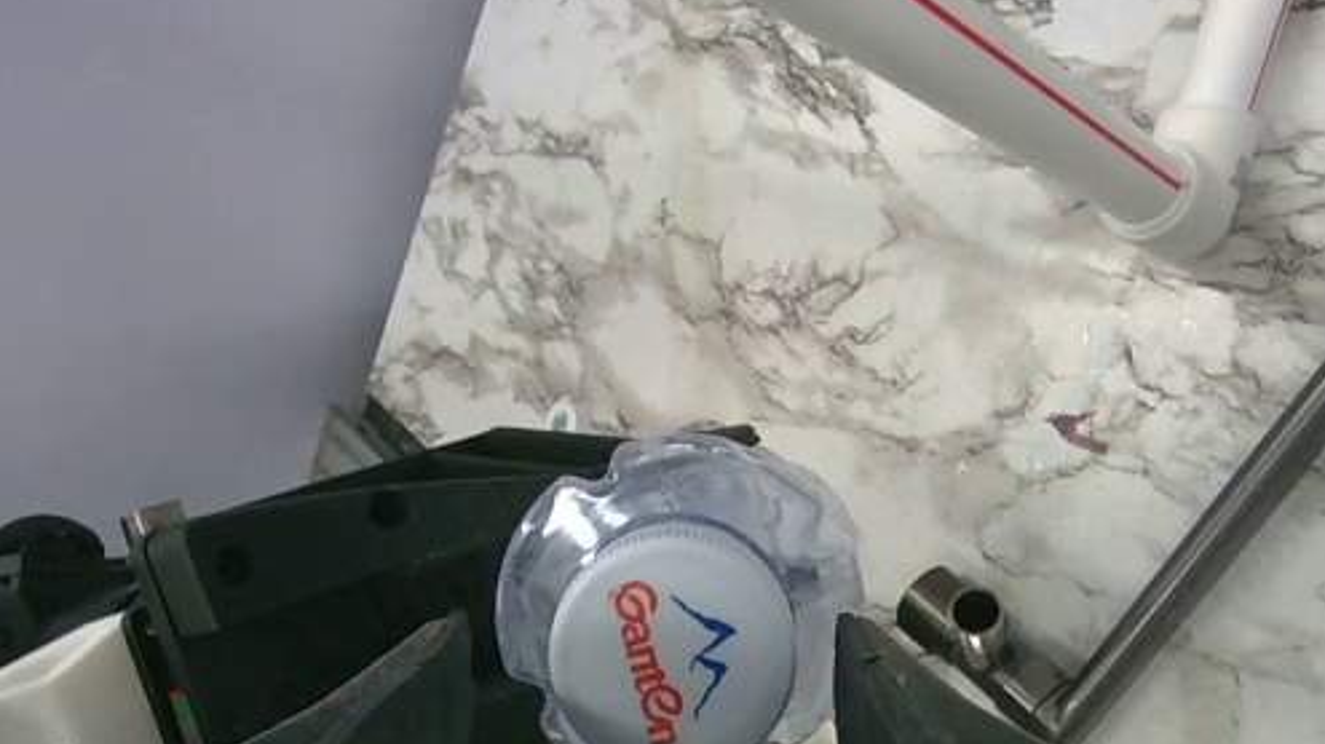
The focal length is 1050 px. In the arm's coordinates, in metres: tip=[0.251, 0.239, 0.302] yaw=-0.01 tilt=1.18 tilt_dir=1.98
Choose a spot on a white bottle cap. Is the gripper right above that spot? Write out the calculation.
White bottle cap: pixel (673, 627)
Going straight down, the gripper lands at: (649, 640)
Offset right in the picture ≈ 0.017 m
Offset up in the picture ≈ 0.001 m
Picture right, in the arm's axes = (cos(yaw), sin(yaw)) = (cos(-0.01), sin(-0.01)) = (1.000, -0.010)
Picture up, in the arm's axes = (-sin(yaw), cos(yaw)) = (0.010, 1.000)
Move = offset right · picture right + offset up · picture up = 0.017 · (1.000, -0.010) + 0.001 · (0.010, 1.000) = (0.017, 0.001) m
New position = tip + move = (0.251, 0.239) + (0.017, 0.001) = (0.268, 0.240) m
Length of the move = √(0.017² + 0.001²) = 0.017 m
Lined up (within 0.02 m)? 0.017 < 0.02, so yes
